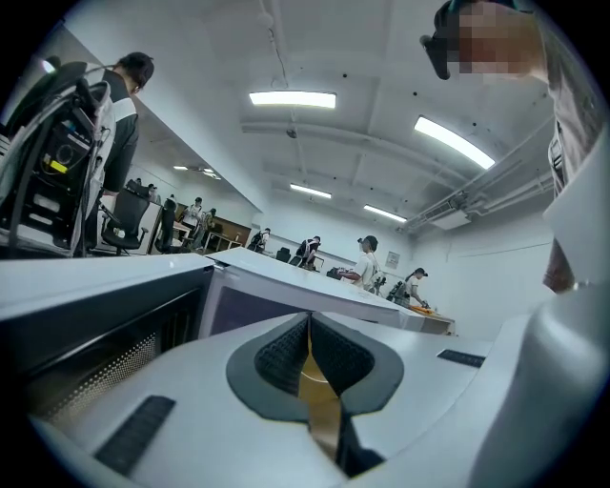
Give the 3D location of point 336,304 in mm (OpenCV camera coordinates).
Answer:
(51, 95, 212)

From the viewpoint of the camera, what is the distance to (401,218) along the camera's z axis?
10.763 feet

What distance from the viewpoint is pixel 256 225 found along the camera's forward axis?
4873mm

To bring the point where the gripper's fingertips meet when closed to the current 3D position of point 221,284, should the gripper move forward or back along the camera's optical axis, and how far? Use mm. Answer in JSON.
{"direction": "forward", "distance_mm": 55}

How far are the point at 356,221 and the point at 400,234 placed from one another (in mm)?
1683

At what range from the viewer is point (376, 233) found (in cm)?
464.3

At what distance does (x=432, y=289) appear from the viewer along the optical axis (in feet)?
9.823

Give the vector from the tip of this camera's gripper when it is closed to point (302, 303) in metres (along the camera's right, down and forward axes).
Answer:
(-0.011, 0.032, 0.086)

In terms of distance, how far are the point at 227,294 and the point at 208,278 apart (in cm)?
5.9

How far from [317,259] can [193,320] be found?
4511 millimetres

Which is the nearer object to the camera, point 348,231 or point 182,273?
point 182,273

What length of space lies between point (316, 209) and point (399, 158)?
10.172 feet

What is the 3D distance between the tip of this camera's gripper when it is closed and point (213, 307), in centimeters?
13.9

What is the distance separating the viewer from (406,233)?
14.833ft

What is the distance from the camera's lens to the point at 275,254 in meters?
4.856

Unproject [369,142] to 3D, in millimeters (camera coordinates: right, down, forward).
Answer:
(1227, -1924, 2255)

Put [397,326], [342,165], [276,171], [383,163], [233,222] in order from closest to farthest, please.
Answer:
[397,326] → [383,163] → [342,165] → [276,171] → [233,222]

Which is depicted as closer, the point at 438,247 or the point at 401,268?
the point at 438,247

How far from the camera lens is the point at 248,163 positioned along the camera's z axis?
344.1 cm

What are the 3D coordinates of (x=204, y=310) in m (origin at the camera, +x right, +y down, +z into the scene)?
(-0.127, 0.084, 0.151)

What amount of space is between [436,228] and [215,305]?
5375 millimetres

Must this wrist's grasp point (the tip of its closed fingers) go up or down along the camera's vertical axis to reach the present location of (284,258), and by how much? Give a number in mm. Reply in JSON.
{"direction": "down", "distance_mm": 438}

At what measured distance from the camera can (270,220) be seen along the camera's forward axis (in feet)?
16.555

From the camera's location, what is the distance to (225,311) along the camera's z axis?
0.188m

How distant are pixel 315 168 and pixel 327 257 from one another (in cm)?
280.2

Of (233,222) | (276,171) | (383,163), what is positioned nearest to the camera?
(383,163)
